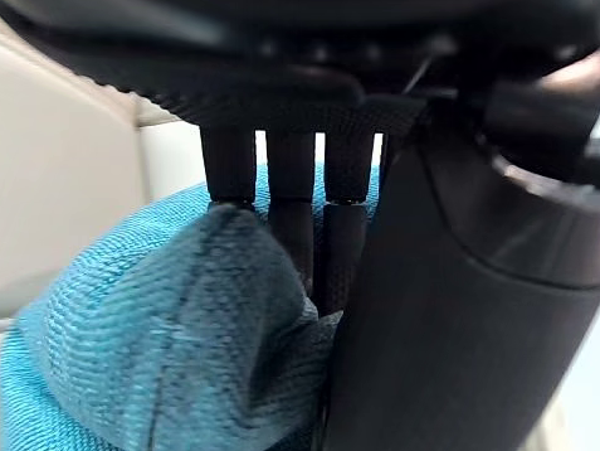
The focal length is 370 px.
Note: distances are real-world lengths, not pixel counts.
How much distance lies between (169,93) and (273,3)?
27 mm

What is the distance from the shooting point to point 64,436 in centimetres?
7.8

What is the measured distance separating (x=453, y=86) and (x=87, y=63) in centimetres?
5.4

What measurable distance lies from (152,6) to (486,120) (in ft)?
0.149

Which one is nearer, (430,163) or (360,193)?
(430,163)

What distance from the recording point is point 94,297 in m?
0.068

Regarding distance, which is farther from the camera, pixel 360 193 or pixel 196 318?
pixel 360 193

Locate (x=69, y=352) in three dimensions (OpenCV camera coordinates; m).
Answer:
(-0.039, 0.022, 0.067)

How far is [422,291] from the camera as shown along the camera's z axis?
5.1cm

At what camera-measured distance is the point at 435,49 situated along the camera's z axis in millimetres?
48

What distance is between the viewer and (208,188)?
0.387 ft

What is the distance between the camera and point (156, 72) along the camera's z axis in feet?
0.193

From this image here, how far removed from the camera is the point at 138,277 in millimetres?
64

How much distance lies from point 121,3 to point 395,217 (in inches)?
1.79

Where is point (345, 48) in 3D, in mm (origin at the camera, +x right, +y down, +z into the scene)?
(6, -24, 51)

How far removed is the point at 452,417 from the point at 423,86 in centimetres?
5.0

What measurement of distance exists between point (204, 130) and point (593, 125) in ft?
0.277

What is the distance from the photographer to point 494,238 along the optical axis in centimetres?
4.4

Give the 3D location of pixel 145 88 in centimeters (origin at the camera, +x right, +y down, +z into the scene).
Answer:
(-2.5, -2.2, 6.4)

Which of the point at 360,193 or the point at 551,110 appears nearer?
the point at 551,110

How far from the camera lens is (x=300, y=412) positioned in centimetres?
6.4
